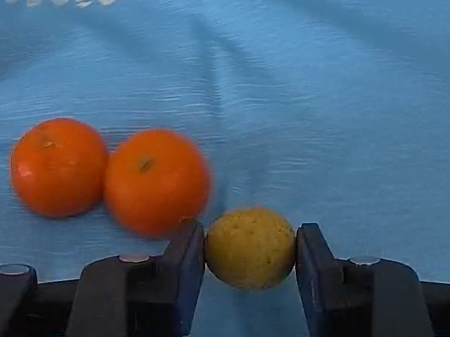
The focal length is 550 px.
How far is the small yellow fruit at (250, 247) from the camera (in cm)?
13.4
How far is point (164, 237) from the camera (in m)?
0.181
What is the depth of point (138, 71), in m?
0.246
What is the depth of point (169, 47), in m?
0.259
